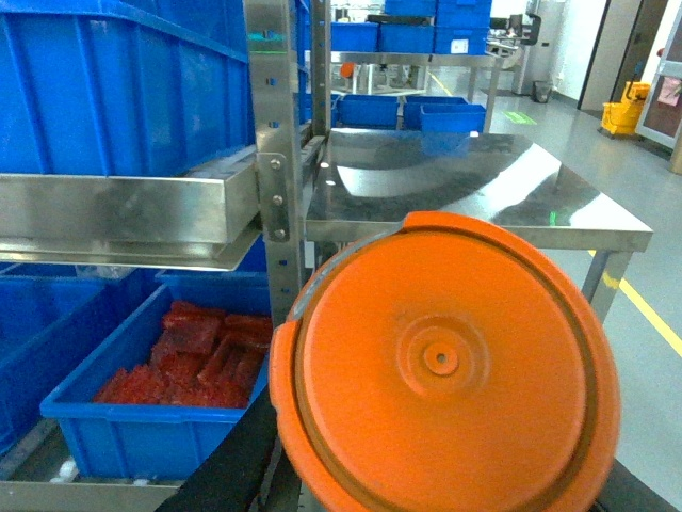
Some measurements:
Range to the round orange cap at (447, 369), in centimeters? 6.6
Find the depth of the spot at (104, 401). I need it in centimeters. 78.0
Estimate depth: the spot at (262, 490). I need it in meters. 0.064
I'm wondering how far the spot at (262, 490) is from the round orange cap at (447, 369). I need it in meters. 0.033
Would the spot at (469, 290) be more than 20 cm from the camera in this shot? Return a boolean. False
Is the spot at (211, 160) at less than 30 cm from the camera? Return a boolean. False
